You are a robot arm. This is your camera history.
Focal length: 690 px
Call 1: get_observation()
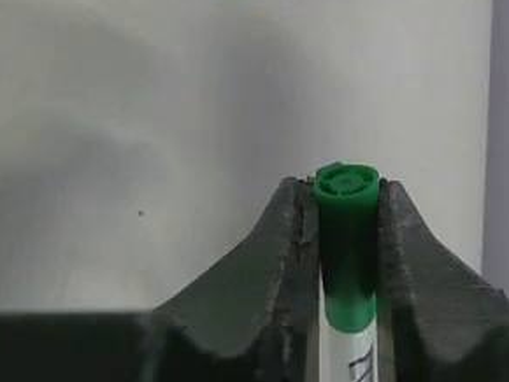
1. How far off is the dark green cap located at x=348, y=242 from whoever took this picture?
Maybe 131 mm.
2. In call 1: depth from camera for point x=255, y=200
Point x=255, y=200 sits about 226 mm away.
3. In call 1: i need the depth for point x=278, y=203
That's 124 mm.
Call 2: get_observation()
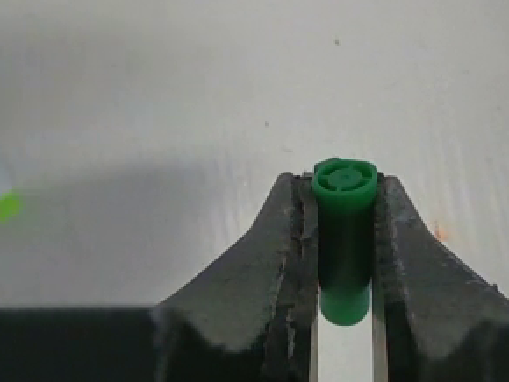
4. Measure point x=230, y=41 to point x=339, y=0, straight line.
~42 mm
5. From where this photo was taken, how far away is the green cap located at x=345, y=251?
Around 131 mm.
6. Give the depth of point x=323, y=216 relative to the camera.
Approximately 129 mm.
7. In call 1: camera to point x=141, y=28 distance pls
Looks like 167 mm.
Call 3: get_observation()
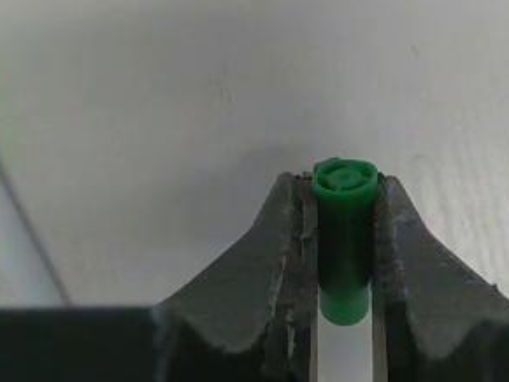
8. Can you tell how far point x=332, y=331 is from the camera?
It's about 175 mm away.
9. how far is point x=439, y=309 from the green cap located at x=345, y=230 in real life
Looks like 51 mm.
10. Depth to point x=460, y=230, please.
Depth: 171 mm.
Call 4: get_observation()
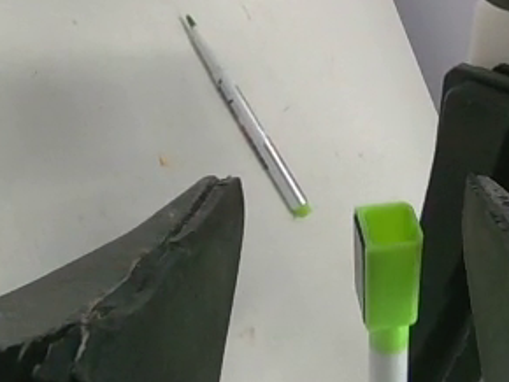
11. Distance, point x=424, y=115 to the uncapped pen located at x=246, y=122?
My estimate is 305 mm.
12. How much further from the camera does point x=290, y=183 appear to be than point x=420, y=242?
Approximately 271 mm.
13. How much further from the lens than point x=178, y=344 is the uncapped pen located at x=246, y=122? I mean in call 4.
It's 293 mm farther away.
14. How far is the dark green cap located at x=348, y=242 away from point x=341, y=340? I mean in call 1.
My estimate is 33 mm.
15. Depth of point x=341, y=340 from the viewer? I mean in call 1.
Maybe 154 mm.
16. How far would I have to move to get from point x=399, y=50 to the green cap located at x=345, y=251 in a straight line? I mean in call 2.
roughly 128 mm
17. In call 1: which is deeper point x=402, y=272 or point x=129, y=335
Point x=402, y=272 is deeper.
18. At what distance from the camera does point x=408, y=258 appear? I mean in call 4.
Maybe 140 mm.
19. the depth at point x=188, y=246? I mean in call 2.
214 mm from the camera.
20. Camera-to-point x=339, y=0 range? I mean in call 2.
That's 231 mm.
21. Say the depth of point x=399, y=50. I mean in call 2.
238 mm from the camera.
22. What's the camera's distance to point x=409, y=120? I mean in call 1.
400 mm, roughly.
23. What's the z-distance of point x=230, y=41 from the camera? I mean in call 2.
About 220 mm from the camera.
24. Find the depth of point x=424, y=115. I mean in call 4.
It's roughly 650 mm from the lens.
